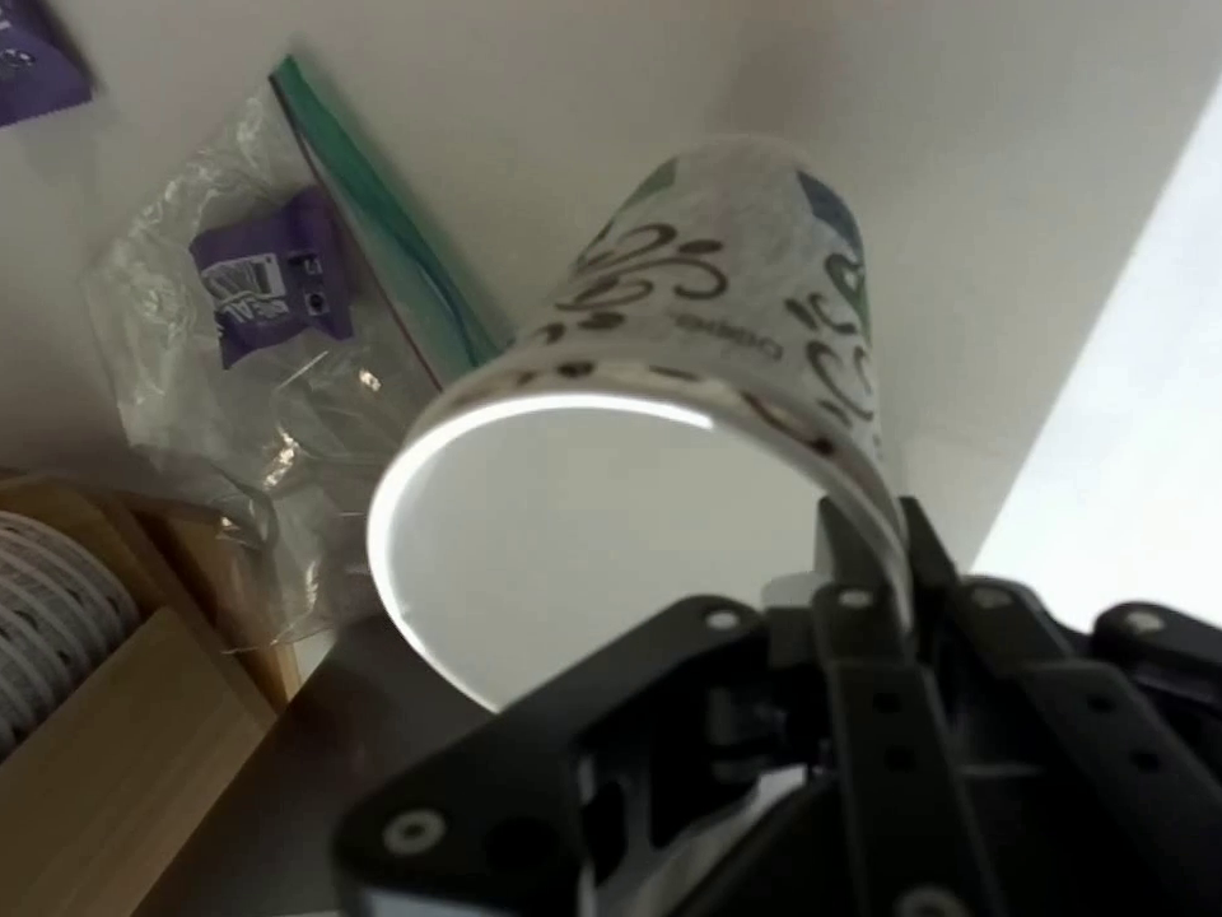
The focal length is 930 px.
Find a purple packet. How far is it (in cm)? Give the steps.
Location: (267, 259)
Opposite edges: (211, 297), (343, 259)
Size in the image = √((343 - 211)² + (297 - 259)²) = 137 px
Physical size ≈ 4.8 cm
Depth = focal length × physical size / size in the image = 930 × 4.8 / 137 = 32.6 cm
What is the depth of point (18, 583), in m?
0.350
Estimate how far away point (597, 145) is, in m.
0.281
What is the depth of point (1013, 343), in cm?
29.0
